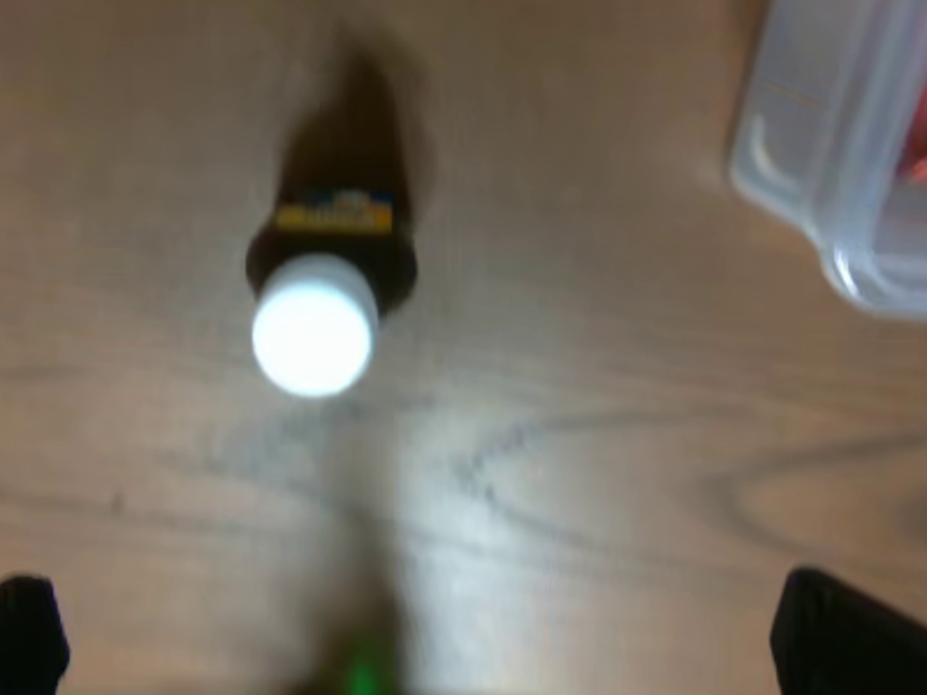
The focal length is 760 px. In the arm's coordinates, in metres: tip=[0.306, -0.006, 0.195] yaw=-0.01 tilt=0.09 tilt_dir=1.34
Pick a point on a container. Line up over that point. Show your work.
Container: at (907, 228)
Going straight down, the gripper lands at: (388, 341)
Gap right in the picture ≈ 0.197 m
Gap up in the picture ≈ 0.009 m
Picture right, in the arm's axes = (cos(yaw), sin(yaw)) = (cos(-0.01), sin(-0.01)) = (1.000, -0.010)
Picture up, in the arm's axes = (-sin(yaw), cos(yaw)) = (0.010, 1.000)
Move = gap right · picture right + gap up · picture up = 0.197 · (1.000, -0.010) + 0.009 · (0.010, 1.000) = (0.197, 0.007) m
Goal = tip + move = (0.306, -0.006) + (0.197, 0.007) = (0.503, 0.001) m
Distance to move = √(0.197² + 0.007²) = 0.197 m
Lined up before moving (within 0.02 m)? 0.197 ≥ 0.02, so no
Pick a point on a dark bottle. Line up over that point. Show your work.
Dark bottle: at (330, 262)
Going straight down, the gripper lands at: (388, 341)
Gap right in the picture ≈ -0.014 m
Gap up in the picture ≈ 0.018 m
Picture right, in the arm's axes = (cos(yaw), sin(yaw)) = (cos(-0.01), sin(-0.01)) = (1.000, -0.010)
Picture up, in the arm's axes = (-sin(yaw), cos(yaw)) = (0.010, 1.000)
Move = gap right · picture right + gap up · picture up = -0.014 · (1.000, -0.010) + 0.018 · (0.010, 1.000) = (-0.014, 0.018) m
Goal = tip + move = (0.306, -0.006) + (-0.014, 0.018) = (0.292, 0.012) m
Distance to move = √((-0.014)² + 0.018²) = 0.023 m
Lined up before moving (within 0.02 m)? 0.023 ≥ 0.02, so no
